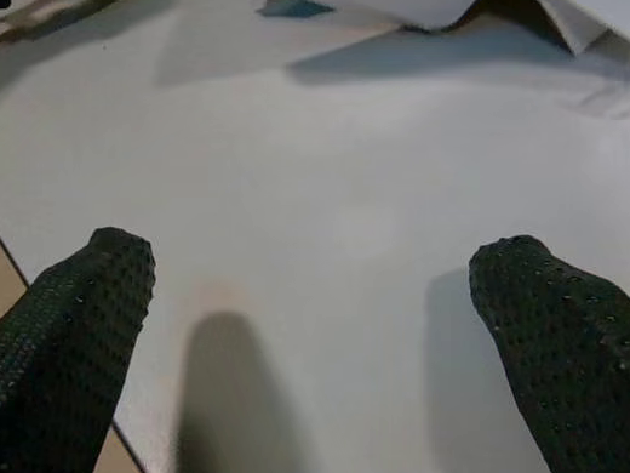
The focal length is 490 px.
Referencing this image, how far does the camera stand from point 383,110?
0.152 meters

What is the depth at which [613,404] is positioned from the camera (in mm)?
62

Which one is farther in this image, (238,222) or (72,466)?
(238,222)

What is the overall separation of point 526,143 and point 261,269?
79 millimetres

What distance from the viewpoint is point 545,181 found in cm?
12.4

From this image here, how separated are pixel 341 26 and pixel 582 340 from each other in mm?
157

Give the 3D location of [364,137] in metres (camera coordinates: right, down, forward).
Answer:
(0.014, -0.030, 0.146)

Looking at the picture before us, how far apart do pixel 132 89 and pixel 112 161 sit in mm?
43

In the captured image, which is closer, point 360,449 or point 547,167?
point 360,449

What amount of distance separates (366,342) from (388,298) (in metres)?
0.012

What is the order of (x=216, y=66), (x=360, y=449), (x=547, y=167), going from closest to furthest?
(x=360, y=449)
(x=547, y=167)
(x=216, y=66)

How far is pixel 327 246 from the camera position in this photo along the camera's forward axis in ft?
0.404

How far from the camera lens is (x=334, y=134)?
0.149m

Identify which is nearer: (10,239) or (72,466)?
(72,466)

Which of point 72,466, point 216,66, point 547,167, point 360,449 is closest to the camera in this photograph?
point 72,466

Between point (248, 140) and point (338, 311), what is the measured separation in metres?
0.069

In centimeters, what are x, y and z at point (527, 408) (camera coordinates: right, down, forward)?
(3.4, 2.8, 8.2)

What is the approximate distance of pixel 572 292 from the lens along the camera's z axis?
2.79 inches

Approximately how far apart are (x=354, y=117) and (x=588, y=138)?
64mm

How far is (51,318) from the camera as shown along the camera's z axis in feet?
0.208

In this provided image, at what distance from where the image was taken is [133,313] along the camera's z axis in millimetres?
86

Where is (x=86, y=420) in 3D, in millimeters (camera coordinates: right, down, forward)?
(-32, 26, 68)

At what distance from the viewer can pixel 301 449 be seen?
9.4cm
